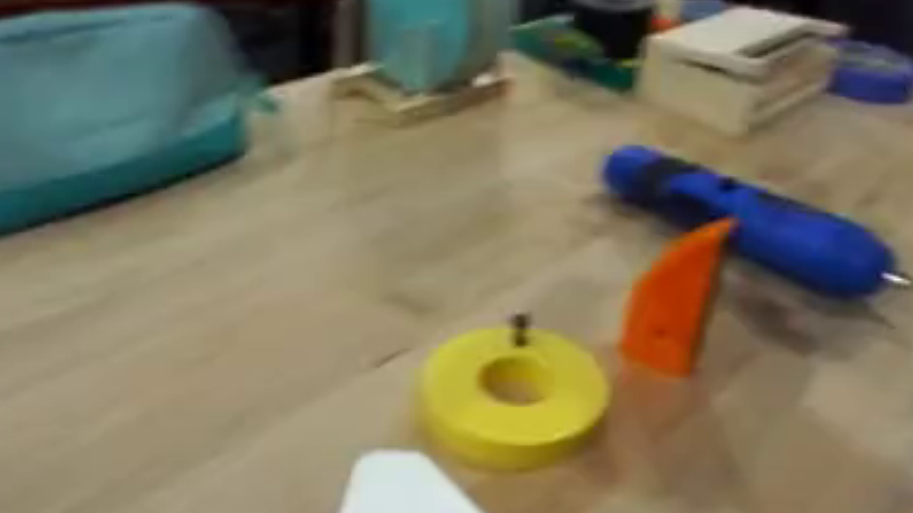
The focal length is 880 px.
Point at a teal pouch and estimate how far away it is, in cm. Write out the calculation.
Location: (37, 110)
Edge pixels: (9, 18), (62, 216)
Size in the image = √((62 − 9)² + (216 − 18)²) = 205 px
True size ≈ 10.8 cm
Distance = focal length × true size ÷ size in the image = 880 × 10.8 ÷ 205 = 46.4 cm
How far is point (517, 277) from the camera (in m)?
0.527
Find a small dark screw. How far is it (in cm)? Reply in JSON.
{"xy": [521, 332], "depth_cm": 44.5}
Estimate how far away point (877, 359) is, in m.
0.508
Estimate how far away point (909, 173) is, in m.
0.739
